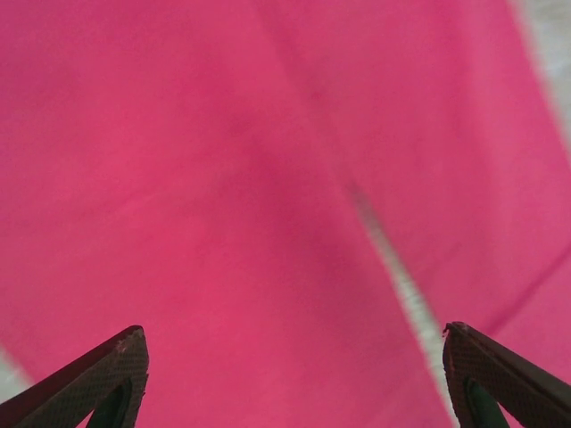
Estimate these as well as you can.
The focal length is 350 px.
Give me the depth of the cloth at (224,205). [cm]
22.0

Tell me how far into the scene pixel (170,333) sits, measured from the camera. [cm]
21.0

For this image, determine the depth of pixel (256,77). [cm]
22.5

